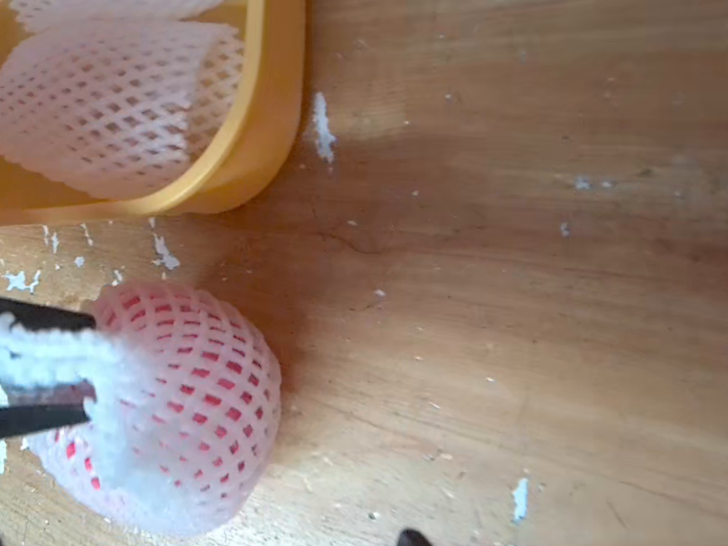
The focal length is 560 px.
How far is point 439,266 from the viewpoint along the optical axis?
8.42 inches

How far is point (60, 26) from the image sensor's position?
230 millimetres

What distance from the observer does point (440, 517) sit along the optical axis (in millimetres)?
208

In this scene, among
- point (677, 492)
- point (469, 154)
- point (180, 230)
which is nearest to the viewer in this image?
point (677, 492)

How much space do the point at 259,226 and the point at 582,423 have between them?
0.129 m

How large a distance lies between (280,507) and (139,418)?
3.46 inches

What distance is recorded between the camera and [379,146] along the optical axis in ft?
0.732

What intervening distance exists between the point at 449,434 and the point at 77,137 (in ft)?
0.585

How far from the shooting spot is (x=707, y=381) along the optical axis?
0.192 metres

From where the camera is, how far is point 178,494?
6.40 inches

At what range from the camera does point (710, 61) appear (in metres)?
0.198

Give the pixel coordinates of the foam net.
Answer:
[200, 475]

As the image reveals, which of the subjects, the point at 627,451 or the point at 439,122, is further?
the point at 439,122

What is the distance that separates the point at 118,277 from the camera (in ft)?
0.839

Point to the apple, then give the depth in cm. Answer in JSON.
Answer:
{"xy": [221, 377], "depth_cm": 17.2}

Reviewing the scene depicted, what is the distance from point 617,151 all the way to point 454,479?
4.37 inches

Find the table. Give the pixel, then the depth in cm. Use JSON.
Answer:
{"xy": [630, 276], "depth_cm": 19.8}

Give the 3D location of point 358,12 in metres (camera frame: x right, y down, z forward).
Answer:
(-0.004, -0.098, 0.230)

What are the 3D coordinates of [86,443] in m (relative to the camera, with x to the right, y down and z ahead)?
(-0.084, 0.049, 0.157)

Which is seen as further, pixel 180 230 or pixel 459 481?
pixel 180 230
